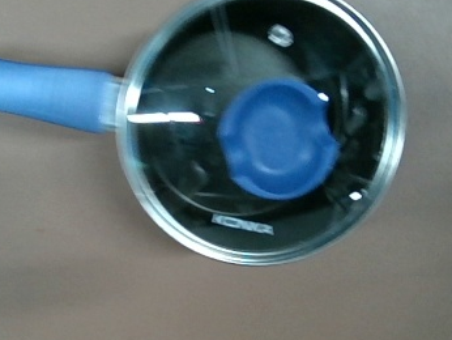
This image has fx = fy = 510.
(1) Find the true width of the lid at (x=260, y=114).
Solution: Close to 17.1 centimeters.
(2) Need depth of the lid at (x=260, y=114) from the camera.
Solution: About 26.3 centimeters.
